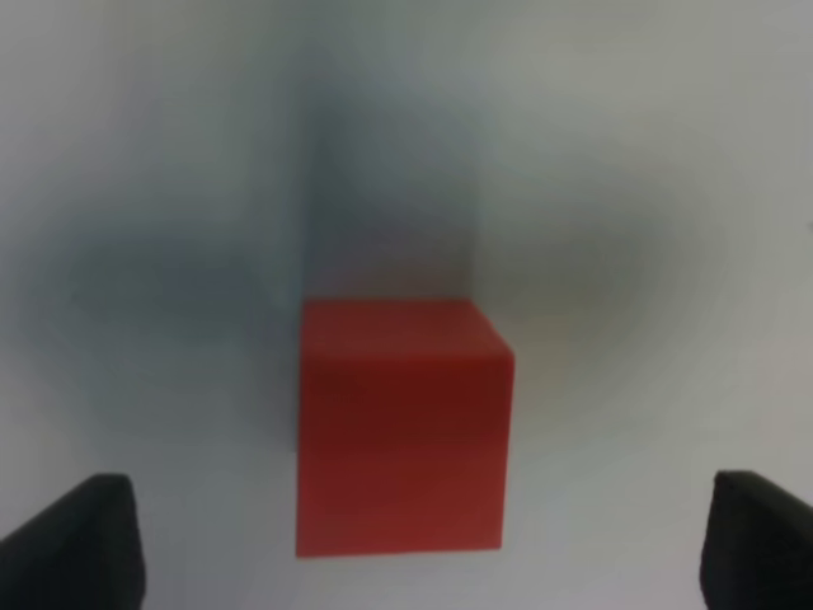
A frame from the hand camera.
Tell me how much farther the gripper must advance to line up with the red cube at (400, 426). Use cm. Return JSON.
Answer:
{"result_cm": 1.9}
